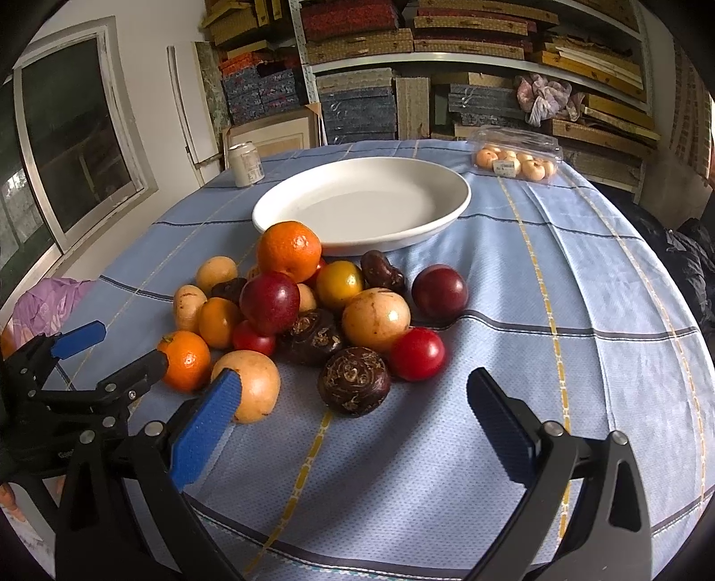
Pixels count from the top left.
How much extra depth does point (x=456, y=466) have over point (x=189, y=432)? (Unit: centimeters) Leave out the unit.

5.3

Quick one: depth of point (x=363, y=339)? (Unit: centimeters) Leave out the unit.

16.9

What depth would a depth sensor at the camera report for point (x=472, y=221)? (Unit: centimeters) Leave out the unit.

28.3

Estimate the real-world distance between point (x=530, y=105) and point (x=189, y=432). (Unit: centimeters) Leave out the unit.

144.3

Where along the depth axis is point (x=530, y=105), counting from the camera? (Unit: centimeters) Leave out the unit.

82.1

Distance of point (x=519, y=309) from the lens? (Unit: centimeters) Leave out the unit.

18.7

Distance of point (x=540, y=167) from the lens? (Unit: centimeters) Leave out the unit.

35.0

